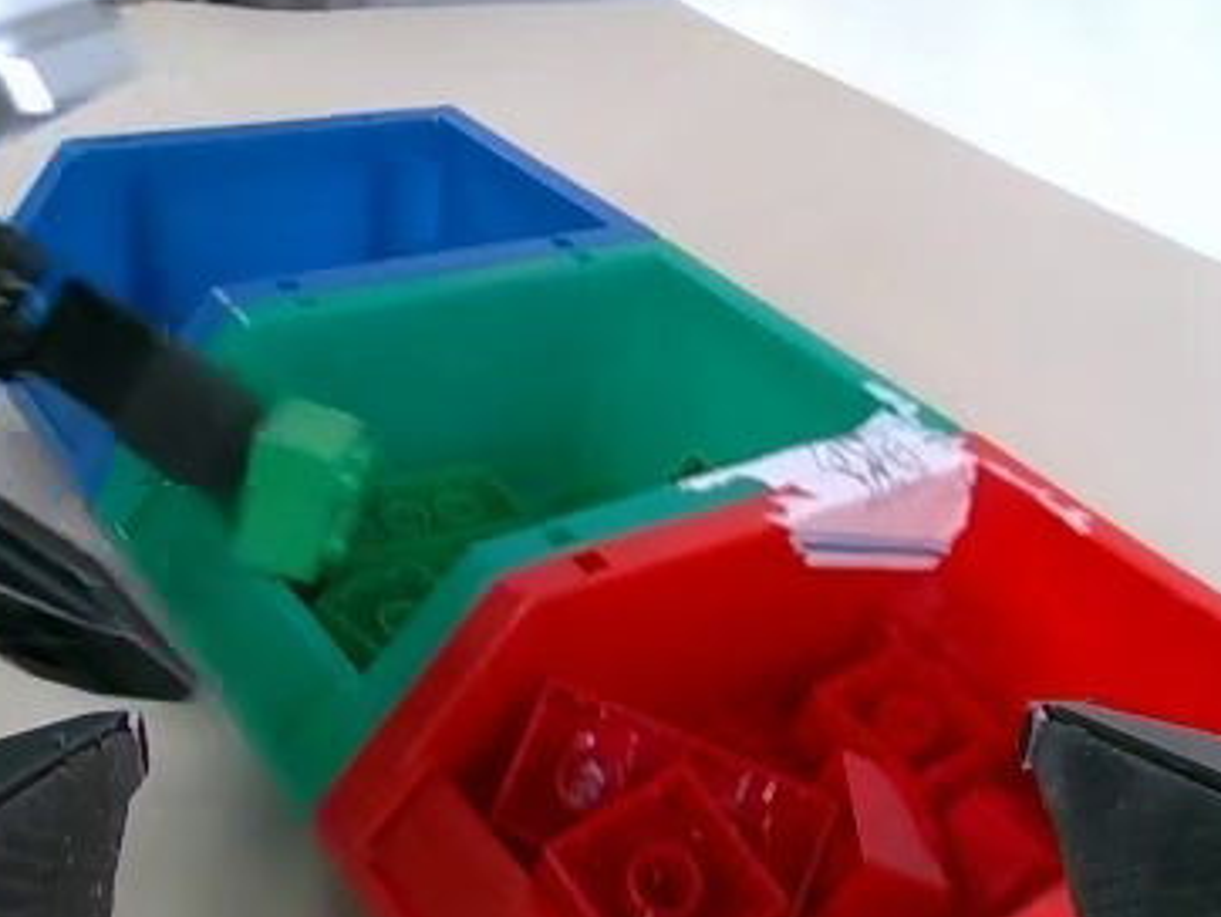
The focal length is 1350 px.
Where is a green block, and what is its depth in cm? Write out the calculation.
Pixel: (298, 490)
Edge pixels: (282, 577), (324, 407)
Size in pixels = sqrt((324 - 282)^2 + (577 - 407)^2) = 175 px
True size ≈ 3.6 cm
Depth = focal length * true size / size in pixels = 1350 * 3.6 / 175 = 27.8 cm
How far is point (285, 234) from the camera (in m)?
0.443
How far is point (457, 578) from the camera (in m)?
0.260
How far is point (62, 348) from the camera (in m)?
0.266
